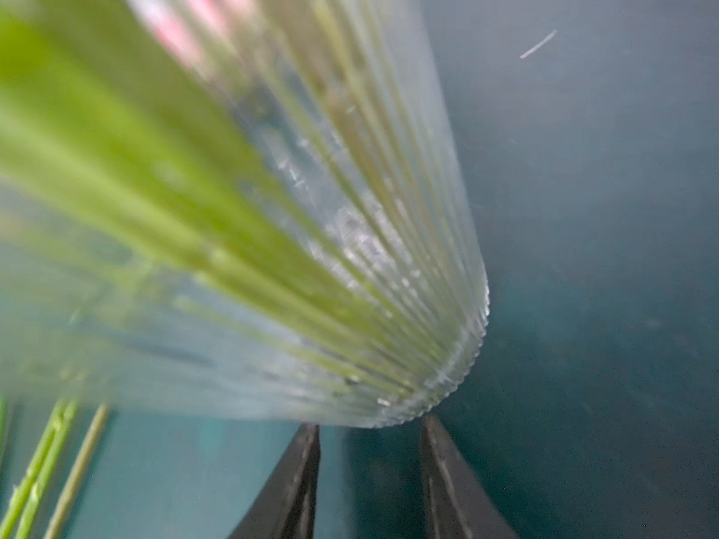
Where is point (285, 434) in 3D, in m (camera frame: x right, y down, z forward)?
(-0.029, 0.061, 0.122)

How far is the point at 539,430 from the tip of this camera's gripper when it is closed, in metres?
0.05

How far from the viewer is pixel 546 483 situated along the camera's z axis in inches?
3.50

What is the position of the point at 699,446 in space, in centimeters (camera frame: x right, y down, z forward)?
(9.2, 4.5, 8.0)

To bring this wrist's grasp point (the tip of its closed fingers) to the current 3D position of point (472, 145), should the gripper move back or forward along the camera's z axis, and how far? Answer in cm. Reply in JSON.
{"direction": "forward", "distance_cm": 4.7}

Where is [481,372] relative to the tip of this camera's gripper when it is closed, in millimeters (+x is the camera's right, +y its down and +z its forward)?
(41, -15, 10)

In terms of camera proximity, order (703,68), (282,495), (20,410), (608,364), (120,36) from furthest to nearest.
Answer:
(20,410)
(703,68)
(608,364)
(282,495)
(120,36)

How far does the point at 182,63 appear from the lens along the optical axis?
3.6cm

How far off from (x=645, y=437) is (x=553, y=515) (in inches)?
1.31

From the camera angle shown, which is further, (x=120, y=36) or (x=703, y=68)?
(x=703, y=68)

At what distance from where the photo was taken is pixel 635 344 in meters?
0.09

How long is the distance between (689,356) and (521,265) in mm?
51

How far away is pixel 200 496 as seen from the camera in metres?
0.12

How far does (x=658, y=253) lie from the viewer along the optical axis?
0.328ft

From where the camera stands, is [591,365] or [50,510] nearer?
[591,365]

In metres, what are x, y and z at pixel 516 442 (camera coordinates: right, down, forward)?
(0.050, 0.051, 0.095)

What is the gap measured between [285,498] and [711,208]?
0.15m

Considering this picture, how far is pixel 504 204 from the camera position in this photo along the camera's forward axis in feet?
0.41

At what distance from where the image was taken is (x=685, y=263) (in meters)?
0.10

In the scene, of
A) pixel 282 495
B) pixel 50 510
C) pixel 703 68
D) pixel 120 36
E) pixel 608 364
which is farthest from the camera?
pixel 50 510

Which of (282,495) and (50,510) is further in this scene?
(50,510)

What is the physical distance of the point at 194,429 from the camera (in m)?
0.14

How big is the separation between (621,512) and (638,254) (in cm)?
7.4

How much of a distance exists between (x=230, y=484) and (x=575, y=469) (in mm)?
122

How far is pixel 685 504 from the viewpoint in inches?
3.05

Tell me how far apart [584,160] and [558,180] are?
0.51 inches

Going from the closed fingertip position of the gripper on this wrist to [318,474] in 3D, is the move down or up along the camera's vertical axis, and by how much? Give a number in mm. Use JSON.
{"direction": "down", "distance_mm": 20}
